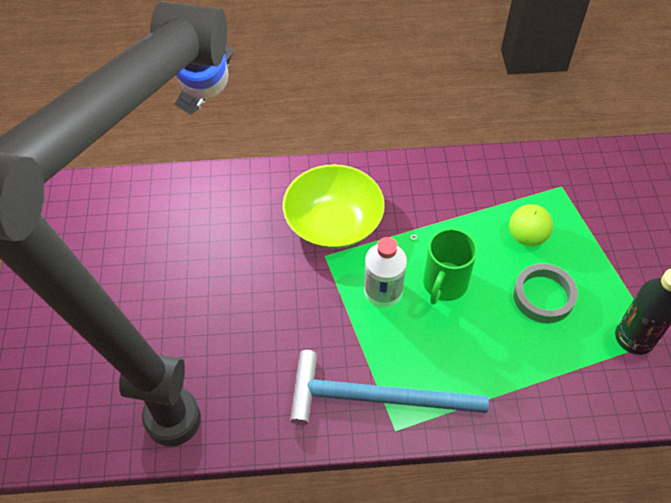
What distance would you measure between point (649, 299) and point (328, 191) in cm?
55.9

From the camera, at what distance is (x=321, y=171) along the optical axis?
1.37 meters

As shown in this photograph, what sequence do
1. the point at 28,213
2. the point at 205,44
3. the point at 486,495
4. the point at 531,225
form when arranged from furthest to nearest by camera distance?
the point at 486,495, the point at 531,225, the point at 205,44, the point at 28,213

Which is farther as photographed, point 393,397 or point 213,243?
point 213,243

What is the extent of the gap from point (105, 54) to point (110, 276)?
66.80 inches

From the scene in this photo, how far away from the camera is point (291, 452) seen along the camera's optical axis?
1139mm

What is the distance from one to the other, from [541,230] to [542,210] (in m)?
0.04

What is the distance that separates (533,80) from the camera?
2.68 m

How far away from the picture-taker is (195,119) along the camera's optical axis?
2595 mm

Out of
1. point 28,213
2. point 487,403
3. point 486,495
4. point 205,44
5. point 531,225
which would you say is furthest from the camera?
point 486,495

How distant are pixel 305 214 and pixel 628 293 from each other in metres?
0.55

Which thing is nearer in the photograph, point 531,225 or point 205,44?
point 205,44

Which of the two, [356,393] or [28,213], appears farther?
[356,393]

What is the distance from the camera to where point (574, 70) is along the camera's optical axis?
270.5 centimetres

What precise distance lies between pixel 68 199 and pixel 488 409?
808 mm

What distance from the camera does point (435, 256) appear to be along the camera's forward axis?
128.4 centimetres

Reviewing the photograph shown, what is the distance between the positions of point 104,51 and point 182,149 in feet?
1.84

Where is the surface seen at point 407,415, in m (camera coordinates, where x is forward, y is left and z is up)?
(1.167, -0.107, -0.244)

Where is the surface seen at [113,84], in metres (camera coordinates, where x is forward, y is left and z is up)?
(0.698, 0.198, 0.149)

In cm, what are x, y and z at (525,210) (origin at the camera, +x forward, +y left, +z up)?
(129.6, -31.4, 6.9)

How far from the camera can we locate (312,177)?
1367mm

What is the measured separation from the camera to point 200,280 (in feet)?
4.27

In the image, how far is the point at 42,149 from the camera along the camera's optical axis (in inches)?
23.81
